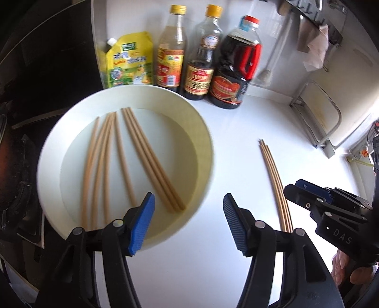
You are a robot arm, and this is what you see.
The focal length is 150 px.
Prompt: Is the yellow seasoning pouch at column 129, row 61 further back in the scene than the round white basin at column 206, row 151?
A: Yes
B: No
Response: A

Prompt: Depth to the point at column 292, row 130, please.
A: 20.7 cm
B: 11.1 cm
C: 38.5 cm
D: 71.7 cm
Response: C

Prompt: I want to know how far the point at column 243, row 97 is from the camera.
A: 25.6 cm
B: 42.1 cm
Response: B

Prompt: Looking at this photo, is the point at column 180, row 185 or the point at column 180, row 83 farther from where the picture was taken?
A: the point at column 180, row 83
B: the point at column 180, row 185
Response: A

